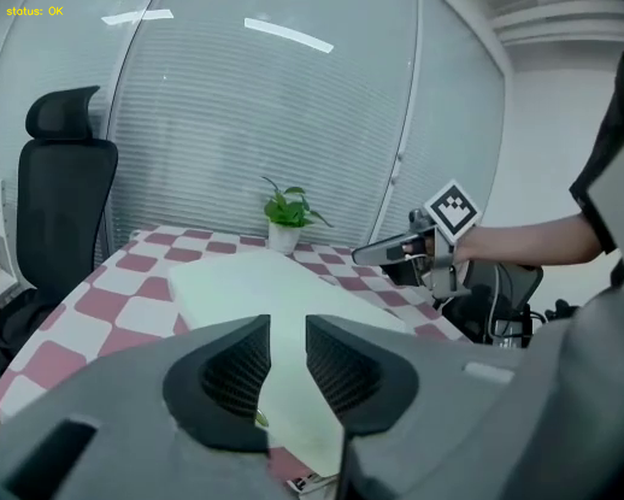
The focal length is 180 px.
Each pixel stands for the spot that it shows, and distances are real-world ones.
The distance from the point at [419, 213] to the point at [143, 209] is 79.4 centimeters.
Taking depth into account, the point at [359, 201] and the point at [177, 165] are 69.8 centimeters apart.
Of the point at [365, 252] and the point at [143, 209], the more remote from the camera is the point at [143, 209].
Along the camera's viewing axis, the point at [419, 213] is 27.9 centimeters out.
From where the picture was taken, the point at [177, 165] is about 45.9 centimeters away.
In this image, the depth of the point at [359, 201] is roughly 73.5 centimeters.
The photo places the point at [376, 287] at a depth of 51.8 centimeters.
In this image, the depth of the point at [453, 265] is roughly 22.8 centimeters.
